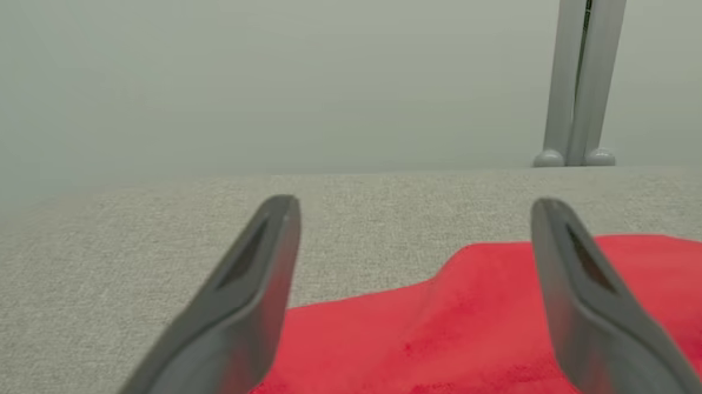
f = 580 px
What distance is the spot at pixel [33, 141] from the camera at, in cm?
78.1 cm
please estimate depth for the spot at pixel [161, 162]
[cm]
78.4 cm
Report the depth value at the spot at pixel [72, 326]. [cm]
31.4 cm
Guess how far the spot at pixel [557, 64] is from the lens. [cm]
68.0 cm
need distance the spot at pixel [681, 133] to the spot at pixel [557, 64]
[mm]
198 mm
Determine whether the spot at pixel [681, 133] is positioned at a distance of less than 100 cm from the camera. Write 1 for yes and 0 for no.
1
